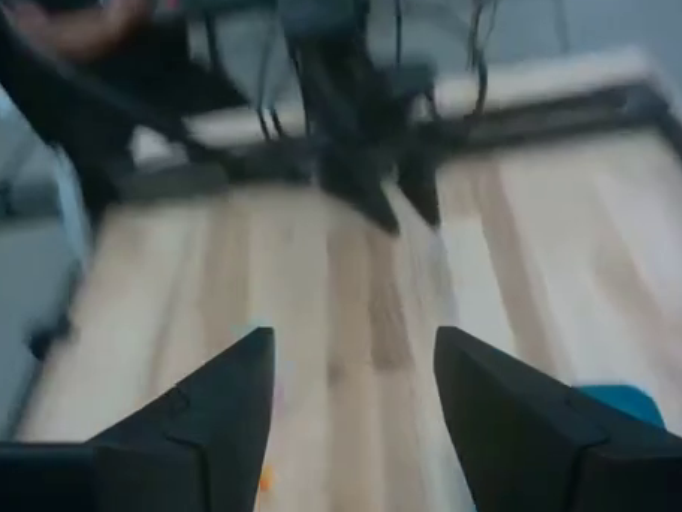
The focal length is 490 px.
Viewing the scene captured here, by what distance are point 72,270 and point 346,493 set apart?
44.8 cm

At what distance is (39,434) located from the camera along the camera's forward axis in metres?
0.467

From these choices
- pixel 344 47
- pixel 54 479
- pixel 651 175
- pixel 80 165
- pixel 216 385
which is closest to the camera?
pixel 54 479

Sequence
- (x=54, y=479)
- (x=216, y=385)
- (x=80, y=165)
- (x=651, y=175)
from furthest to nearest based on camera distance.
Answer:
(x=80, y=165), (x=651, y=175), (x=216, y=385), (x=54, y=479)

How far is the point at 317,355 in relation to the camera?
0.477 meters

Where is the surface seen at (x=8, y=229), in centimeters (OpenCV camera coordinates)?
(-50.2, -4.0, 69.9)

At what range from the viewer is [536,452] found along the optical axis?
6.9 cm

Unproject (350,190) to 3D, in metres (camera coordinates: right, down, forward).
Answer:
(0.008, -0.056, 0.424)

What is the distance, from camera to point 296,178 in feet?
2.142

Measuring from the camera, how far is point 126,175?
0.687 m

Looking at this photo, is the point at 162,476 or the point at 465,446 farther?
the point at 465,446

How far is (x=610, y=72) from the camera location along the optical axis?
2.165 ft

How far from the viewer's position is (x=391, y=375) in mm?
451

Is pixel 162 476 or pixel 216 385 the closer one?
pixel 162 476

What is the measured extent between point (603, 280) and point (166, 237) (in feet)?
1.650

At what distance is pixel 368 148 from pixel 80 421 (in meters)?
0.389

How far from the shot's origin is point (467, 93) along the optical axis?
2.256 ft

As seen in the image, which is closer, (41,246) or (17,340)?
(17,340)

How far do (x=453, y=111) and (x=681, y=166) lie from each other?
265 mm

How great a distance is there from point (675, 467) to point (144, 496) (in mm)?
49

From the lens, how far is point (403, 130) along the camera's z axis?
0.448 m

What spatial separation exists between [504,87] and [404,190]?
327mm

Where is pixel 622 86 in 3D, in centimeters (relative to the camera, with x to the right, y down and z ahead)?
(35.6, -21.5, 63.7)
